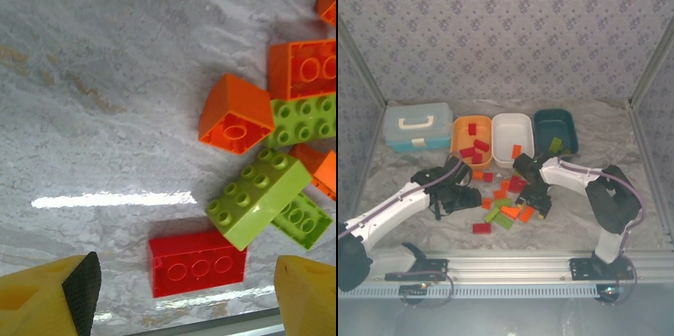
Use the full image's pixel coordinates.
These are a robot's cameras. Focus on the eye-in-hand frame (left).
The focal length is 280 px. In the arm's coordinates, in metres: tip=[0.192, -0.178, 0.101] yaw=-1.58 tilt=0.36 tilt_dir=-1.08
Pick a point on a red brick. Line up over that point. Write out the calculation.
Red brick: at (197, 263)
Spot straight below the gripper: (140, 183)
Error right in the image ≈ 0.032 m
Error up in the image ≈ -0.053 m
Image right, in the arm's axes = (cos(yaw), sin(yaw)) = (cos(-1.58), sin(-1.58)) = (-0.009, -1.000)
Image up, in the arm's axes = (-sin(yaw), cos(yaw)) = (1.000, -0.009)
Move = error right * image right + error up * image up = 0.032 * (-0.009, -1.000) + (-0.053) * (1.000, -0.009) = (-0.053, -0.032) m
Goal = tip + move = (0.192, -0.178) + (-0.053, -0.032) = (0.139, -0.210) m
Distance to move = sqrt((-0.053)^2 + (-0.032)^2) = 0.062 m
Lined up before the move (within 0.02 m)? 0.062 >= 0.02, so no
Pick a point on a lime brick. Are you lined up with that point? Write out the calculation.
Lime brick: at (258, 197)
Spot straight below the gripper: (140, 183)
Error right in the image ≈ 0.066 m
Error up in the image ≈ -0.006 m
Image right, in the arm's axes = (cos(yaw), sin(yaw)) = (cos(-1.58), sin(-1.58)) = (-0.009, -1.000)
Image up, in the arm's axes = (-sin(yaw), cos(yaw)) = (1.000, -0.009)
Move = error right * image right + error up * image up = 0.066 * (-0.009, -1.000) + (-0.006) * (1.000, -0.009) = (-0.007, -0.066) m
Goal = tip + move = (0.192, -0.178) + (-0.007, -0.066) = (0.185, -0.244) m
Distance to move = sqrt((-0.007)^2 + (-0.066)^2) = 0.066 m
Lined up (within 0.02 m)? 0.066 >= 0.02, so no
